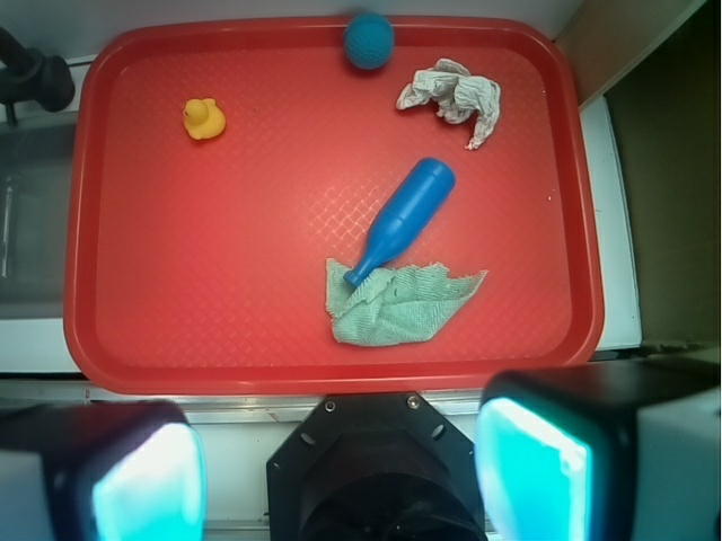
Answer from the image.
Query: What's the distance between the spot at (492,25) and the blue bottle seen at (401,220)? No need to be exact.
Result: 19 centimetres
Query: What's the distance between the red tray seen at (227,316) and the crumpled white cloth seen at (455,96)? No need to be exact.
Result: 23 centimetres
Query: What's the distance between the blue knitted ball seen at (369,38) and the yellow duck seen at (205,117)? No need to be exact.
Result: 14 centimetres
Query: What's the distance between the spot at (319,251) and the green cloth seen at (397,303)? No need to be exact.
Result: 7 centimetres
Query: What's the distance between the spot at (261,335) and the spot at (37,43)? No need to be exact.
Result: 33 centimetres
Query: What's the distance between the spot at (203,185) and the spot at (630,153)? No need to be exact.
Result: 35 centimetres
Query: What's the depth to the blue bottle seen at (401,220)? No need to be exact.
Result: 26 centimetres
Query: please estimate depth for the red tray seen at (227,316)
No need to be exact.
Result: 28 centimetres
